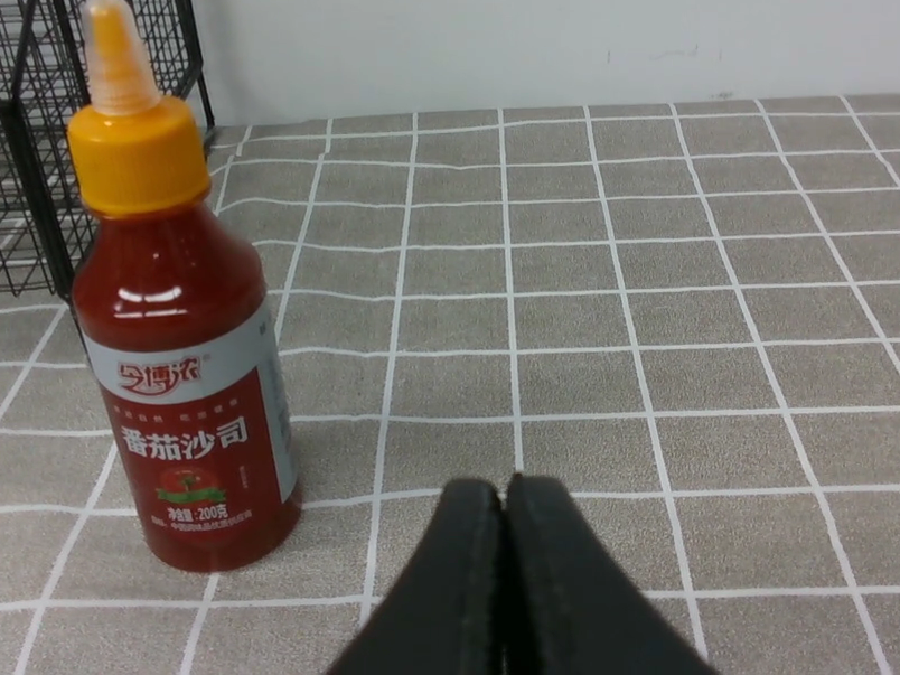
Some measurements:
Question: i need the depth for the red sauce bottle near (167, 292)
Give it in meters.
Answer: 0.273 m

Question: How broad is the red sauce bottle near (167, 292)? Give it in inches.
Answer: 2.0 in

